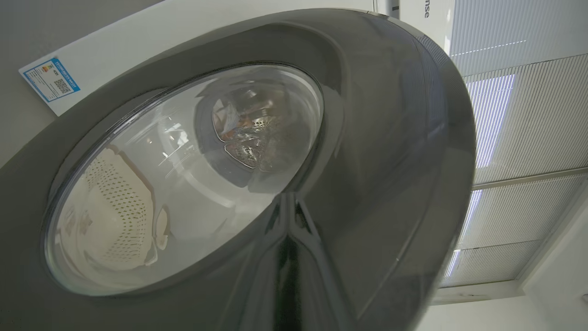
1. Would the blue sticker at pixel (50, 80) be more than 900 mm from the camera in this shot?
No
2. Say how far the point at (62, 67) is from the point at (102, 77). Answer in mm. No need to be exact.
roughly 81 mm
3. I want to know how far the blue sticker at pixel (50, 80) is from the point at (249, 13). Answer in mm. No need to be exact.
Roughly 436 mm in a straight line.
4. The point at (186, 27) is how far from the camera, in mm? No need to be exact.
Close to 347 mm.
5. Can you tell me whether the point at (62, 67) or the point at (115, 20) is closer to the camera?
The point at (115, 20).
